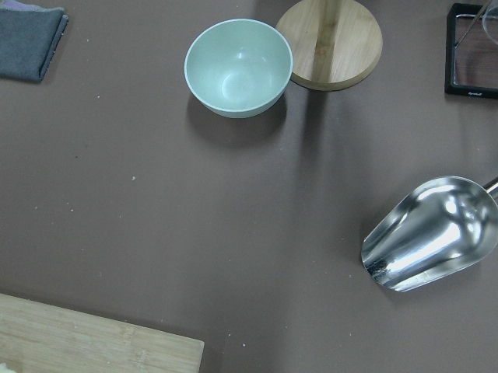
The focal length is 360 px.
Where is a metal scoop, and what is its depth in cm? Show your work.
Pixel: (441, 229)
Edges: (417, 187), (451, 273)
Apparent size = sqrt((451 - 417)^2 + (273 - 187)^2) = 92 px
True size ≈ 9.6 cm
Depth = focal length * true size / apparent size = 360 * 9.6 / 92 = 37.6 cm
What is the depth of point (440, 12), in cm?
50.2
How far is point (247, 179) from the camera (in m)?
0.456
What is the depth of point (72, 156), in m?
0.487
